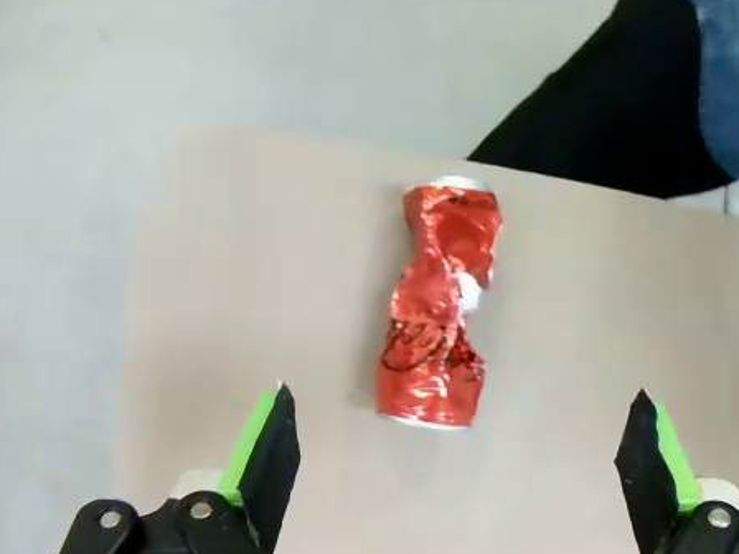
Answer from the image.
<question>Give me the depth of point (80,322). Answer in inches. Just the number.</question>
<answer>44</answer>
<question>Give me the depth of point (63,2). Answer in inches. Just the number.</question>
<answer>47</answer>
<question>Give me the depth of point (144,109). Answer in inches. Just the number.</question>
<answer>47</answer>
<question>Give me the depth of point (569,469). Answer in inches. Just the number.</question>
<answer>14</answer>
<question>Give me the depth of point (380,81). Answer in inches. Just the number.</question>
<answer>51</answer>
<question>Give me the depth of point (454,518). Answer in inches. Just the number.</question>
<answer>13</answer>
